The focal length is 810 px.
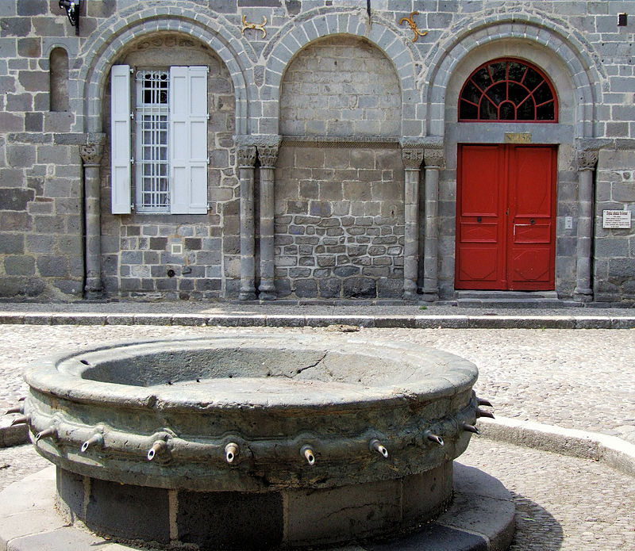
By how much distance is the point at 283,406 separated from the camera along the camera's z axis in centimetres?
310

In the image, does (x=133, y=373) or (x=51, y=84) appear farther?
(x=51, y=84)

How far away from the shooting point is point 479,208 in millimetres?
13945

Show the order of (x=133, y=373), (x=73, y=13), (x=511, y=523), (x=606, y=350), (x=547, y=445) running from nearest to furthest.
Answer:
(x=511, y=523)
(x=133, y=373)
(x=547, y=445)
(x=606, y=350)
(x=73, y=13)

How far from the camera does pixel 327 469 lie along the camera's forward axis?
321 cm

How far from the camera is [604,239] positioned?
13.5 m

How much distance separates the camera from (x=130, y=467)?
3.24 m

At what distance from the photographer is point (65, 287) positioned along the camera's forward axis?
1362 cm

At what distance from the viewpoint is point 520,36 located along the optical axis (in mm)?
13352

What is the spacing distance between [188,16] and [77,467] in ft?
36.8

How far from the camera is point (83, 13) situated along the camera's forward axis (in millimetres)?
13469

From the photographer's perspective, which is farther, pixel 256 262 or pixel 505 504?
pixel 256 262

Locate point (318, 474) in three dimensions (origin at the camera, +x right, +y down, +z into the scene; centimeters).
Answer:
(0, 79, 319)

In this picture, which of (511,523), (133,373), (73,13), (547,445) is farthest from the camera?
(73,13)

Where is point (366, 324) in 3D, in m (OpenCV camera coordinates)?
(0.68, 0.69, 11.30)

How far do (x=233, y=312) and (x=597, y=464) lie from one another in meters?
7.63

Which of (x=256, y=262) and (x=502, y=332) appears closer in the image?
(x=502, y=332)

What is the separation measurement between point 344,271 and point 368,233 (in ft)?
2.53

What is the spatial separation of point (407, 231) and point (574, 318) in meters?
3.24

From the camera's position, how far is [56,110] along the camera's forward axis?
1361 centimetres

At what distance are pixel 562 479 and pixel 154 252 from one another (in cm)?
1001

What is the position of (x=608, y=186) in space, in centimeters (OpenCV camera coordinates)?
(487, -149, 1348)

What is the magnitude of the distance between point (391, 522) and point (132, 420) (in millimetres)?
1186
